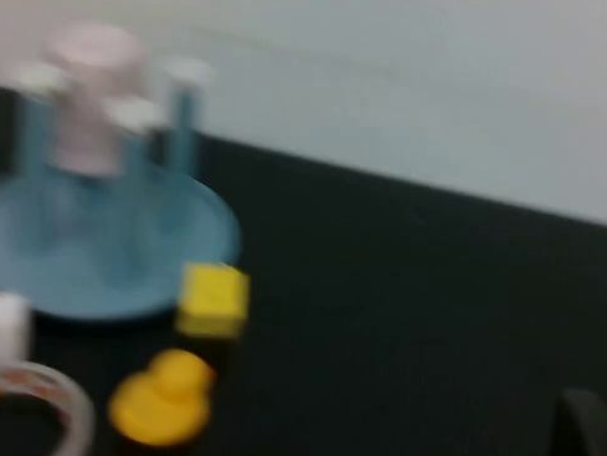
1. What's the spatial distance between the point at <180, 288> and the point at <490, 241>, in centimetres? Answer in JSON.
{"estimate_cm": 21.9}
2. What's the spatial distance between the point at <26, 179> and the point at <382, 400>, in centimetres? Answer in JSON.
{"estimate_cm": 21.6}
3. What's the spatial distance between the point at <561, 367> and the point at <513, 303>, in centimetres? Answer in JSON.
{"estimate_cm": 5.1}
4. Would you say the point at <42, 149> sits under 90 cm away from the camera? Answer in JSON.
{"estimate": true}
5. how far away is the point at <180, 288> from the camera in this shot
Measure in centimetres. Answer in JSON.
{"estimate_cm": 41.6}
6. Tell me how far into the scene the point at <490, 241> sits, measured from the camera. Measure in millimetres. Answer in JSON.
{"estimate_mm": 511}
